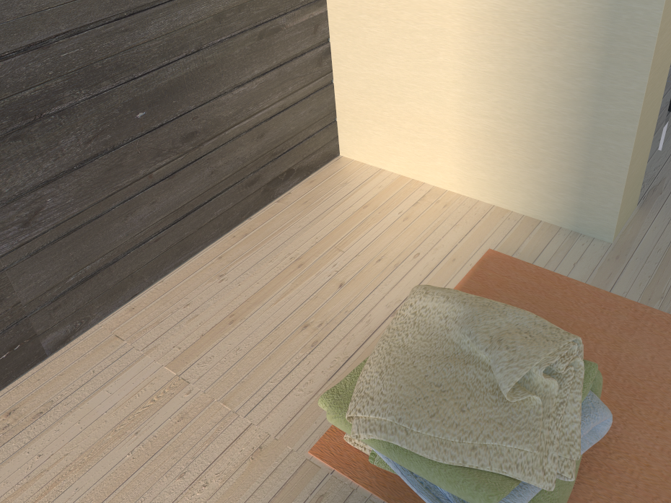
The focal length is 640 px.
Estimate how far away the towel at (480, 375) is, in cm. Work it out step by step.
Opposite edges: (354, 387), (579, 450)
Real span ≈ 40.6 cm
Span in the image = √((579 − 354)² + (450 − 387)²) = 234 px
Depth = focal length × real span / span in the image = 640 × 40.6 / 234 = 111.0 cm
